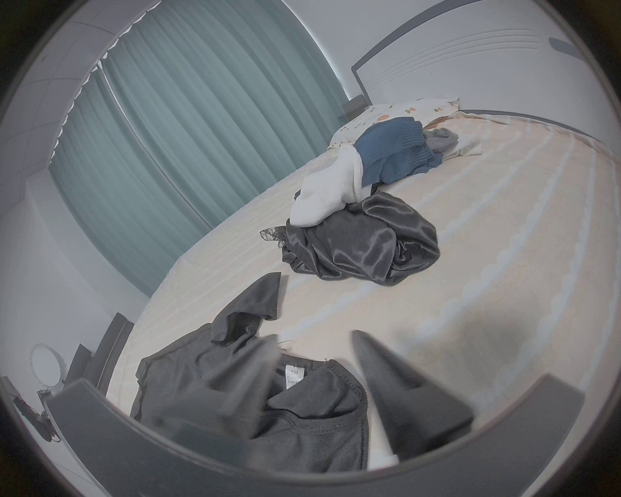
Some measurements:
distance camera the spot at pixel (237, 138)
1. 2.253 m
2. 1.162 m
2. 1.162 m

What's the camera's distance to the spot at pixel (429, 302)?
1. 0.136 m
2. 0.285 m
1. 0.136 m

Is the spot at pixel (207, 274) in excess of 0.8 m from the lens?
1. No
2. Yes
1. No

From where the camera is, is the spot at pixel (300, 344) the more distant one compared to the spot at pixel (187, 240)?
1. Yes
2. No
2. No

Figure out whether the spot at pixel (344, 267) or the spot at pixel (434, 294) is nearer the camera.
1. the spot at pixel (344, 267)
2. the spot at pixel (434, 294)
2. the spot at pixel (434, 294)

What's the distance between the spot at pixel (237, 138) and the spot at pixel (434, 294)?
1. 0.820 m
2. 0.224 m
3. 0.429 m
4. 1.570 m
4. 1.570 m

how far is it the spot at pixel (344, 267) to the spot at pixel (429, 302)
1. 0.153 m
2. 0.229 m
3. 0.344 m
4. 0.102 m
4. 0.102 m

